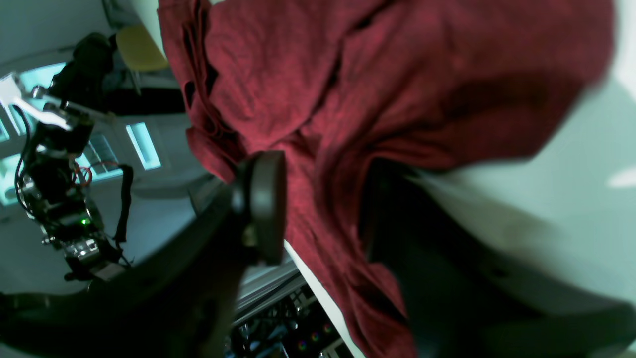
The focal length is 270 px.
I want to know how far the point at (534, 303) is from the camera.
47 millimetres
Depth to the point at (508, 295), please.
50 millimetres
